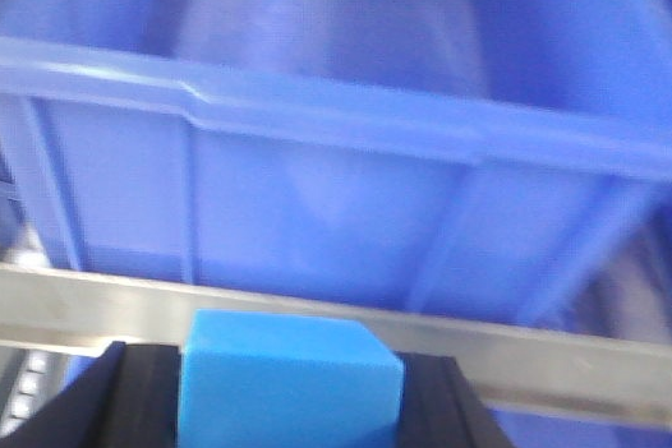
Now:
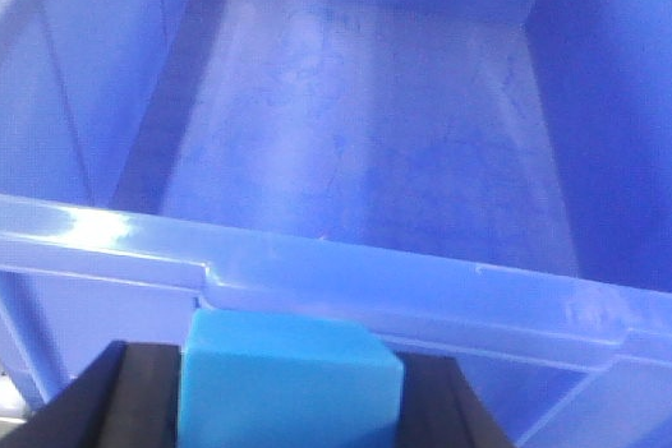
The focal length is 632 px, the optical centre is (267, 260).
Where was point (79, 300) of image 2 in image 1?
[94, 132]
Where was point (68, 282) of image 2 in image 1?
[85, 114]
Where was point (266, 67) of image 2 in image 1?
[238, 8]
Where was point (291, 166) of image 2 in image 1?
hidden
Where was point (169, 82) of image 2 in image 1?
[153, 21]
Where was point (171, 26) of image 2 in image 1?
out of view
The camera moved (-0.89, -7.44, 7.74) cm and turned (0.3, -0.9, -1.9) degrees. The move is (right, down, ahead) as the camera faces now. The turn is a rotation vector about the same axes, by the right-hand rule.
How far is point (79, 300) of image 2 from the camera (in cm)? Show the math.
Match in image 1: (94, 132)
Lens distortion: small
Without the rotation = (94, 132) rotated by (-0.3, 0.9, 1.9) degrees = (109, 130)
Disparity in y = 130 − 300 = -170 px
Pixels from centre = 130 − 260 = -130 px
Depth = (focal length × move down − pixels from centre × move ahead) ÷ disparity = (632 × (-7.44) − (-130) × 7.74) ÷ (-170) = (-4702.08 − (-1006.2)) ÷ (-170) = -3695.88 ÷ (-170) = 21.7 cm
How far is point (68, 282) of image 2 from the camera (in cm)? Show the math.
Match in image 1: (85, 114)
Lens distortion: small
Without the rotation = (85, 114) rotated by (-0.3, 0.9, 1.9) degrees = (101, 112)
Disparity in y = 112 − 282 = -170 px
Pixels from centre = 112 − 260 = -148 px
Depth = (focal length × move down − pixels from centre × move ahead) ÷ disparity = (632 × (-7.44) − (-148) × 7.74) ÷ (-170) = (-4702.08 − (-1145.52)) ÷ (-170) = -3556.56 ÷ (-170) = 20.9 cm
